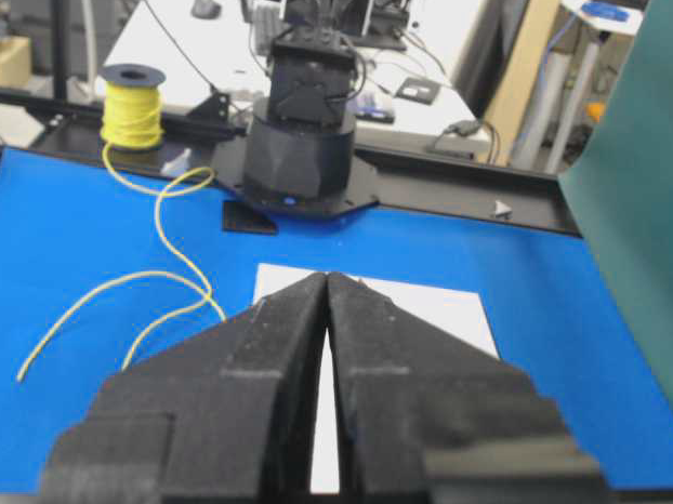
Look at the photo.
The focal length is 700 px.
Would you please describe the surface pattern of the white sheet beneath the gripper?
The visible part of the white sheet looks plain, with no obvious pattern.

Is pixel [82, 142] farther from the camera than pixel [610, 113], or is it the other way around?
I'd go with pixel [82, 142].

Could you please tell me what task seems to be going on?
Possibly handling yellow cord

How far away does the yellow spool @ [132, 108] sit from the point where this was shot?
85.2 cm or so.

Tell which is farther away: pixel [205, 317] or pixel [524, 246].
It would be pixel [524, 246].

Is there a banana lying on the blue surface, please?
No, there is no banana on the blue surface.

